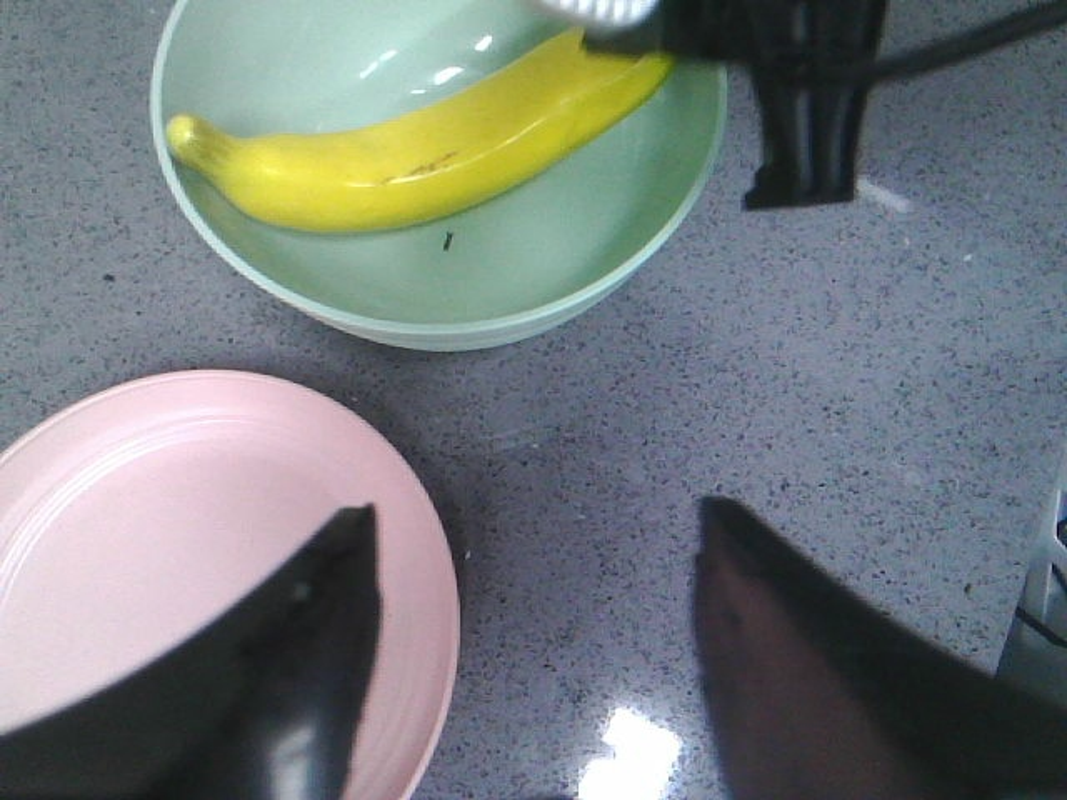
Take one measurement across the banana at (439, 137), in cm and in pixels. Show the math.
Real span ≈ 16.4 cm
Endpoints: (216, 186), (654, 91)
Apparent span = sqrt((654 - 216)^2 + (186 - 91)^2) = 448 px
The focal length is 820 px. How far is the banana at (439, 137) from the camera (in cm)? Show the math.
Distance = focal length * real span / apparent span = 820 * 16.4 / 448 = 30.0 cm
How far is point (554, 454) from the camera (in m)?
0.344
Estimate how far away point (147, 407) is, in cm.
31.6
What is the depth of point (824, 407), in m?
0.356
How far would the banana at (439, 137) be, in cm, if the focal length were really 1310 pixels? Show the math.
Distance = focal length * real span / apparent span = 1310 * 16.4 / 448 = 48.0 cm
